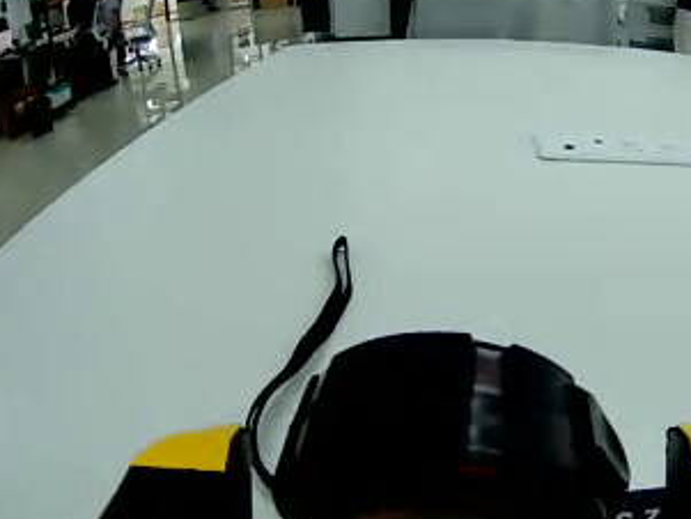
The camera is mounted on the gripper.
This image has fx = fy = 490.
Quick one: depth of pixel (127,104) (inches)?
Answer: 144.4 inches
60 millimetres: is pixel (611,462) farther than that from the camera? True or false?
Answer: true
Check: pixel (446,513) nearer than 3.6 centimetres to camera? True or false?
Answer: false
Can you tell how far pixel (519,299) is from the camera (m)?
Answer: 0.236 metres
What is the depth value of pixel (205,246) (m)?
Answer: 0.317 metres
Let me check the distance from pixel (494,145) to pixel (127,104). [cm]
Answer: 400.5 centimetres
